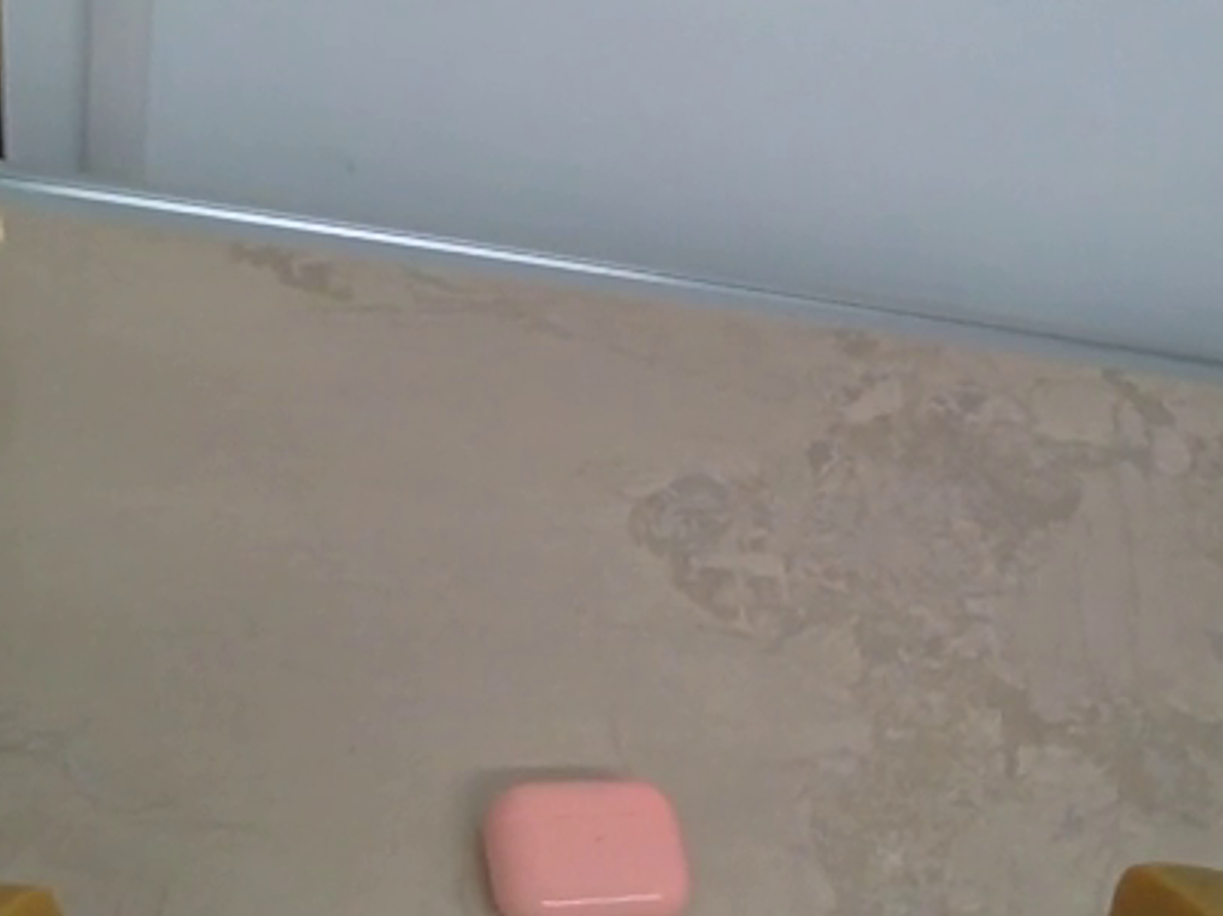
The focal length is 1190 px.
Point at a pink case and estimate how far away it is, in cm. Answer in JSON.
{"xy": [584, 853], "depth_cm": 34.2}
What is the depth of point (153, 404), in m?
0.43
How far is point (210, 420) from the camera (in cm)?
43.8
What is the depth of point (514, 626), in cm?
41.6
